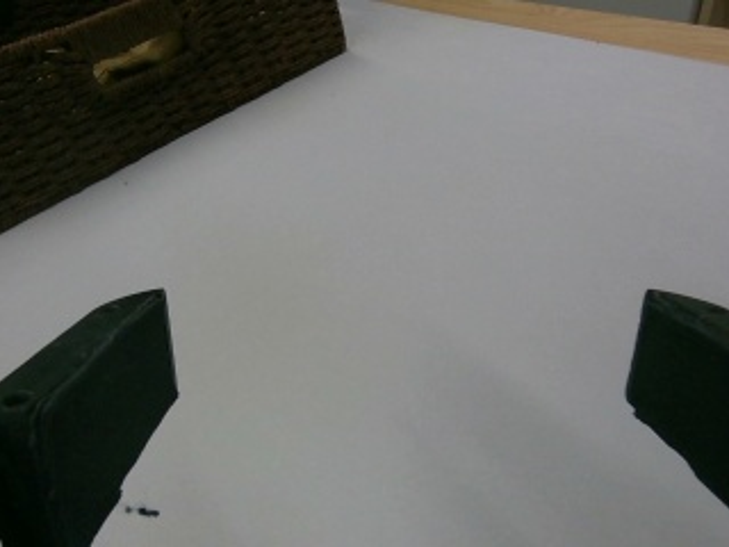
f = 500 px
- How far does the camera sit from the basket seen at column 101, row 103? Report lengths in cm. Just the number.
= 38.0
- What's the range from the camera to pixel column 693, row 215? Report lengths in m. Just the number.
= 0.251
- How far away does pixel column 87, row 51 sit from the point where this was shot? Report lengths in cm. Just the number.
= 35.9
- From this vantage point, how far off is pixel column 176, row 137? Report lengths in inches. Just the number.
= 17.0
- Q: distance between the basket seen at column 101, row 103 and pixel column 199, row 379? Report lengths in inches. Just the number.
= 10.3
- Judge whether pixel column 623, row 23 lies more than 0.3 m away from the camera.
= Yes
